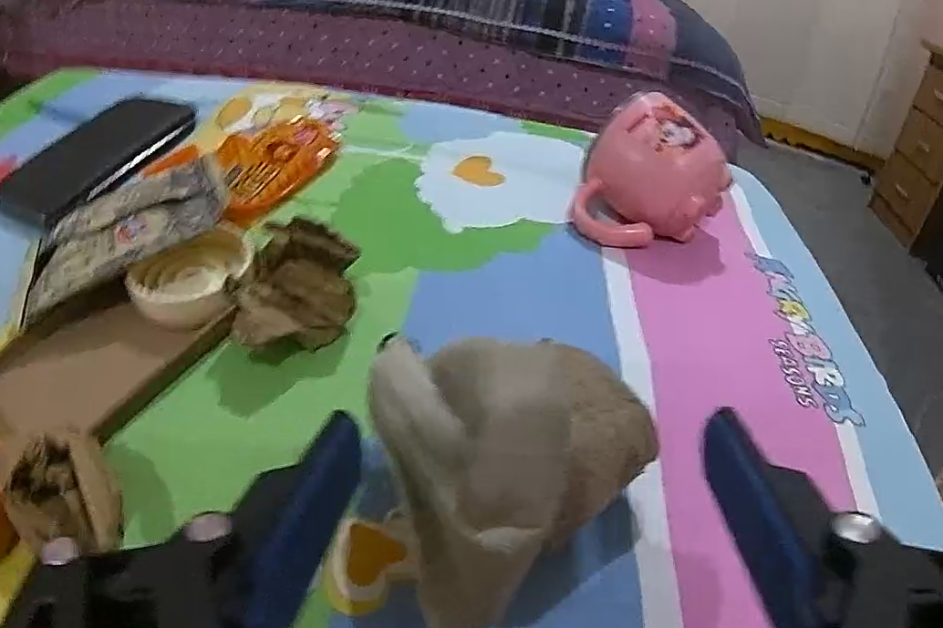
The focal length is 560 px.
If I poke the black phone on its left side, will it slide toward the centre of the photo? Format: JSON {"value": "yes"}
Sweeping the black phone farther from the pink toy: fingers go on which side of the black phone, left or right, in the camera view? Format: JSON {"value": "right"}
